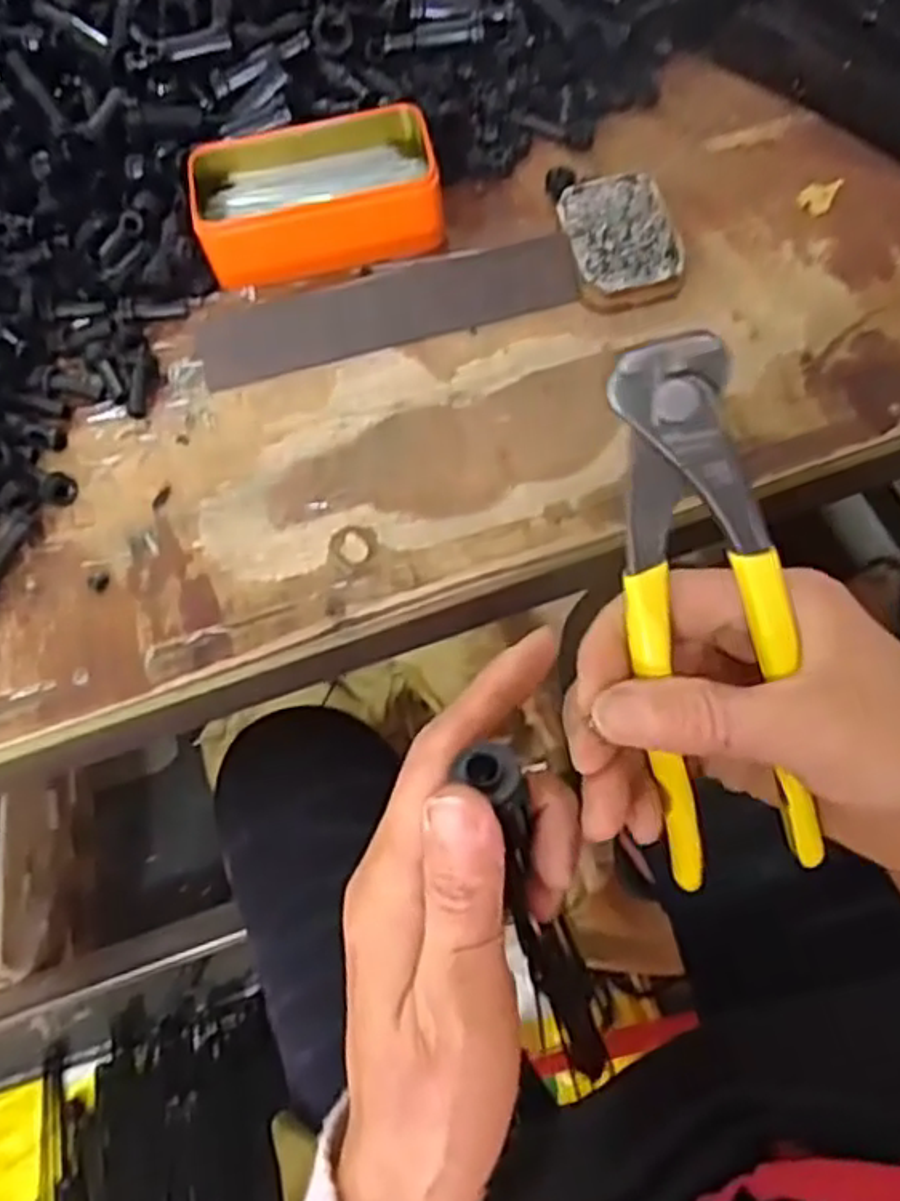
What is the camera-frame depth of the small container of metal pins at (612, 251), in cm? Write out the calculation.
Edge pixels: (602, 176), (642, 305)
Actual size across the view ≈ 7.8 cm
Apparent size = √((642 − 602)² + (305 − 176)²) = 135 px
Focal length ≈ 910 px
Depth = focal length × actual size ÷ apparent size = 910 × 7.8 ÷ 135 = 52.6 cm
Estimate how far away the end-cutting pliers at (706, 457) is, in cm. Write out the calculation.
Edge pixels: (696, 332), (804, 868)
Actual size across the view ≈ 15.3 cm
Apparent size = √((804 − 696)² + (868 − 332)²) = 547 px
Depth = focal length × actual size ÷ apparent size = 910 × 15.3 ÷ 547 = 25.5 cm
